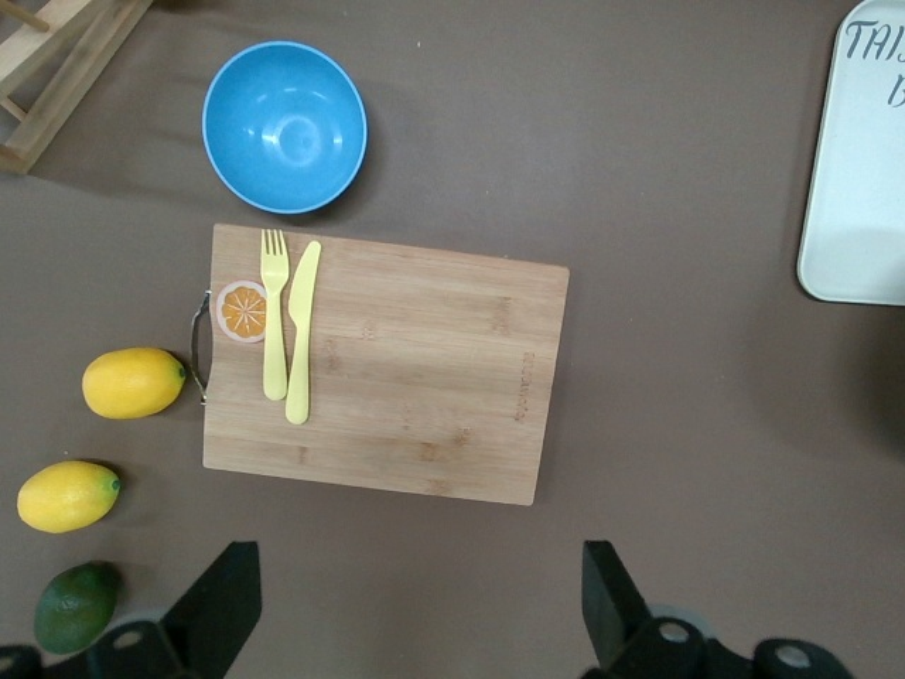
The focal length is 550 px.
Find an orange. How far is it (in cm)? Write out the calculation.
Pixel: (241, 310)
Edge pixels: (240, 280), (240, 341)
Size in the image = 341 - 280 = 61 px
Physical size ≈ 5.7 cm
Distance = focal length · physical size / size in the image = 550 · 5.7 / 61 = 51.4 cm
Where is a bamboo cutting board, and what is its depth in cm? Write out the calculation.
Pixel: (434, 343)
Edge pixels: (212, 345), (551, 387)
Size in the image = √((551 - 212)² + (387 - 345)²) = 342 px
Physical size ≈ 32.2 cm
Distance = focal length · physical size / size in the image = 550 · 32.2 / 342 = 51.8 cm
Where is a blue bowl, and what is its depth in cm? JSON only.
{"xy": [284, 123], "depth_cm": 48.5}
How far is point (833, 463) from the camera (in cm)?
55.3
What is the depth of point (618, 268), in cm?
52.0
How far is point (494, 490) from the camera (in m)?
0.542
